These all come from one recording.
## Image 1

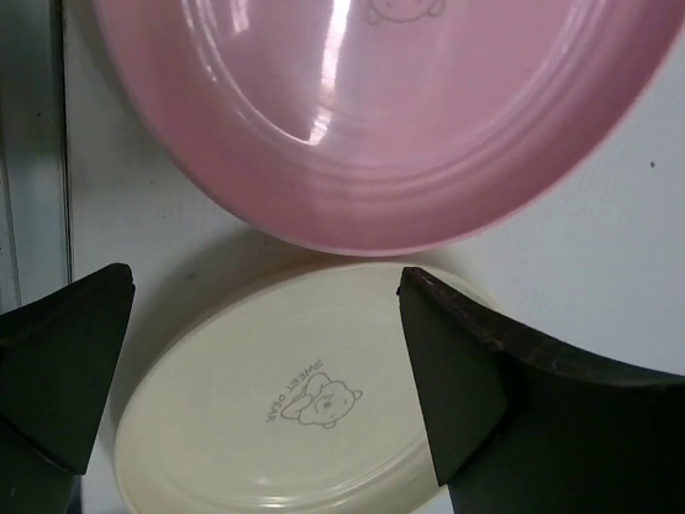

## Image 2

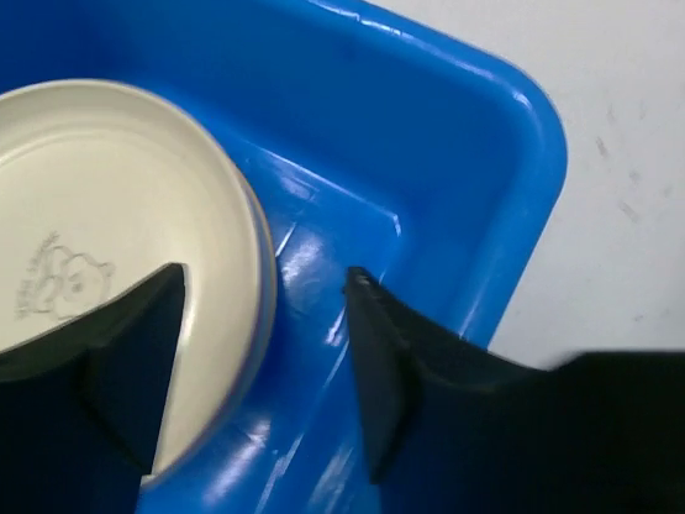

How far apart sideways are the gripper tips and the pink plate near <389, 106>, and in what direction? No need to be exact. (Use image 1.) right 5 centimetres
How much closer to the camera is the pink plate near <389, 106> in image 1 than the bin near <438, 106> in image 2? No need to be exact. 3 centimetres
